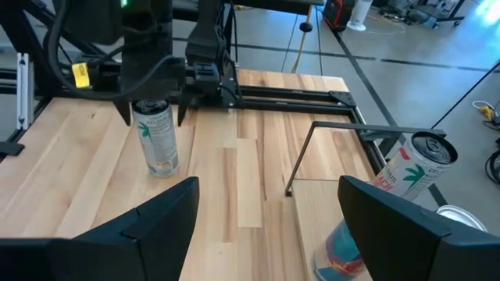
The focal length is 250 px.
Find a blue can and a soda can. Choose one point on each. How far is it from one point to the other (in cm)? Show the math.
Blue can: pixel (339, 264), depth ~ 28.4 cm
Soda can: pixel (151, 112), depth ~ 36.4 cm
Gap across the image ~ 30.2 cm
Depth gap = 36.4 - 28.4 = 8.0 cm
Total distance = sqrt(gap across the image**2 + depth gap**2) = sqrt(30.2**2 + 8.0**2) = 31.2 cm
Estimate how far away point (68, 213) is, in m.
0.405
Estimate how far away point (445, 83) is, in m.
2.623
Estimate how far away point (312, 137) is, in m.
0.591
